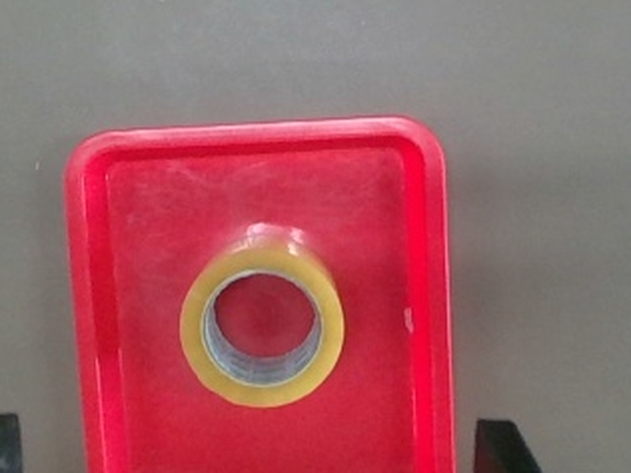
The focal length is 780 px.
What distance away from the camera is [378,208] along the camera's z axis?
1.878 ft

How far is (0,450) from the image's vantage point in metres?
0.144

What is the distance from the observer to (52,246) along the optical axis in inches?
22.59

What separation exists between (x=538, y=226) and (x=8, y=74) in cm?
40.5

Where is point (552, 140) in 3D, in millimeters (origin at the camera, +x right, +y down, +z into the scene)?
(174, -71, 567)

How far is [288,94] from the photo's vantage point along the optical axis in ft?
1.826

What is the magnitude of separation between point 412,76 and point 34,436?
0.392 meters

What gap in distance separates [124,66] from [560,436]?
43.0 cm

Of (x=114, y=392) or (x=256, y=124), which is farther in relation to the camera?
(x=114, y=392)

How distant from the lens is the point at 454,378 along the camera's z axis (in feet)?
1.965

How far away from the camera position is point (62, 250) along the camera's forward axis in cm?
57.5

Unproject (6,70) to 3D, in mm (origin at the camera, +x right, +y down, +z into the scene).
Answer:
(-225, -120, 549)

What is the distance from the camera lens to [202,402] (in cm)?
59.7

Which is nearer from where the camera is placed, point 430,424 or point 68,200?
point 68,200

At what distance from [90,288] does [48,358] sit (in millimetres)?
80

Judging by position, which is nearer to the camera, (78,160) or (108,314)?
(78,160)

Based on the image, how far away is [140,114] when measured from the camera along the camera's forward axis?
0.557 m

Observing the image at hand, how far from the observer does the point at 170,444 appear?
0.602m

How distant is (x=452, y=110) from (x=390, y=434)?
24.9 cm

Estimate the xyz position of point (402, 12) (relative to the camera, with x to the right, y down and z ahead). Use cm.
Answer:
(6.3, -16.2, 54.7)

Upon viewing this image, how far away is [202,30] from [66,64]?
0.334 feet
